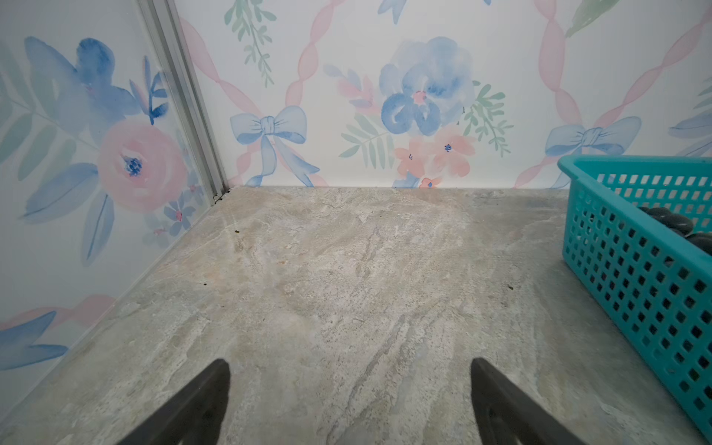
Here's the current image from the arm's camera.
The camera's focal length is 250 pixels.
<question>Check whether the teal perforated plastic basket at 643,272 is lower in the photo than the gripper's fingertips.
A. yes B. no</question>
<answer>B</answer>
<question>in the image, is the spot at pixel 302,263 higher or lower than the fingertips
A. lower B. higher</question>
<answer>B</answer>
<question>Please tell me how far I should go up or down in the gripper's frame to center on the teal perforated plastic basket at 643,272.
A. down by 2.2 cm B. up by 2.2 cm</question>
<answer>A</answer>
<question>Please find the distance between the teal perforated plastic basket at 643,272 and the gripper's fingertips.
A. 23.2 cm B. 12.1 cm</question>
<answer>A</answer>
